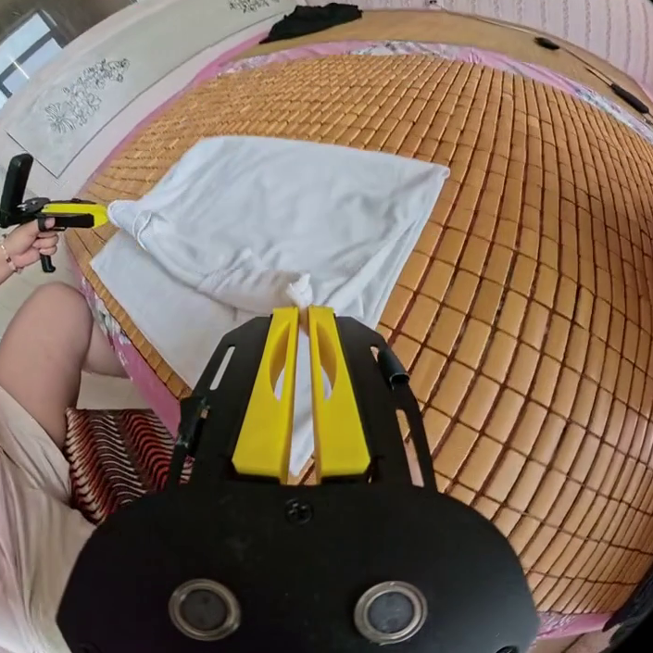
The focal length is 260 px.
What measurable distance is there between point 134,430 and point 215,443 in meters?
0.500

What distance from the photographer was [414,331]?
0.242m

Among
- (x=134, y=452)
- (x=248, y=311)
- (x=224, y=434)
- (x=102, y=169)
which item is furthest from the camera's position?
(x=102, y=169)

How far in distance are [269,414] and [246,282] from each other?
0.808 feet

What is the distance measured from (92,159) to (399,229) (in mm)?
1381

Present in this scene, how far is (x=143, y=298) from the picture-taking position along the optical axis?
332 millimetres

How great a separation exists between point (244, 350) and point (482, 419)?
0.215 m

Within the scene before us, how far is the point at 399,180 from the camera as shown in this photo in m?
0.302

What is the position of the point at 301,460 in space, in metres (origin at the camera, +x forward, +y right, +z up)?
(0.215, -0.020, -0.120)

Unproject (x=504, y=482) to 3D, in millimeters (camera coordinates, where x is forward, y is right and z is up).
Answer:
(178, 160, -138)

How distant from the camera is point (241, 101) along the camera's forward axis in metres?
0.533

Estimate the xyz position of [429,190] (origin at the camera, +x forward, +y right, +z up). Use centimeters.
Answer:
(28.0, 13.0, 16.4)

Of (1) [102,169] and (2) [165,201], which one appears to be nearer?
(2) [165,201]

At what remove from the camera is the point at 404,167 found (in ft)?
1.017

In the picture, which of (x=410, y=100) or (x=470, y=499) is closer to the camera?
(x=470, y=499)

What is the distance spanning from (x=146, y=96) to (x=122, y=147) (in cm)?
34.4

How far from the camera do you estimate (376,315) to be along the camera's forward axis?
0.252 m

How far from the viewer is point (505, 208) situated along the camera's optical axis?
26.0 centimetres

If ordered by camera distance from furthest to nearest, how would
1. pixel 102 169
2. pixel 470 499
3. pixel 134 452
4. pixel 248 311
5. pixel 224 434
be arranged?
1. pixel 102 169
2. pixel 134 452
3. pixel 248 311
4. pixel 470 499
5. pixel 224 434

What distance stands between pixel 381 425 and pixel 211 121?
31.96 inches

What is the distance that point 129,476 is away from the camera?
0.310 metres

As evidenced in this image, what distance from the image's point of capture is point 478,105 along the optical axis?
33.4 cm

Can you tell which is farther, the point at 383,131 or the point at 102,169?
the point at 102,169
